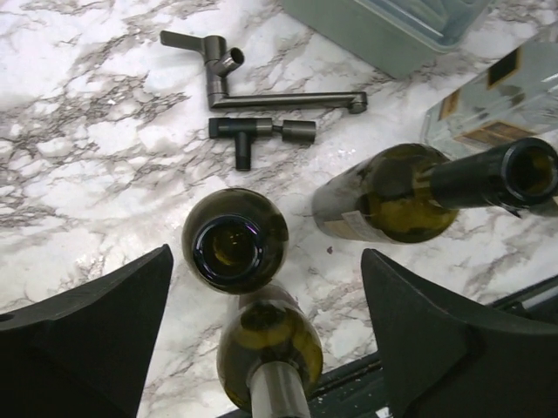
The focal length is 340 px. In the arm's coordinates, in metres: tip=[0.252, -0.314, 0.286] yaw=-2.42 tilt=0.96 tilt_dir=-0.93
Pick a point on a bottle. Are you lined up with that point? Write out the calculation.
Bottle: pixel (402, 196)
Going straight down, the gripper lands at: (259, 252)
Gap right in the picture ≈ 0.091 m
Gap up in the picture ≈ 0.036 m
Picture right, in the arm's axes = (cos(yaw), sin(yaw)) = (cos(-2.42), sin(-2.42)) = (-0.751, -0.661)
Picture up, in the arm's axes = (-sin(yaw), cos(yaw)) = (0.661, -0.751)
Move = gap right · picture right + gap up · picture up = 0.091 · (-0.751, -0.661) + 0.036 · (0.661, -0.751) = (-0.045, -0.087) m
New position = tip + move = (0.252, -0.314) + (-0.045, -0.087) = (0.207, -0.401) m
Length of the move = √((-0.045)² + (-0.087)²) = 0.098 m
Lined up (within 0.02 m)? 0.098 ≥ 0.02, so no
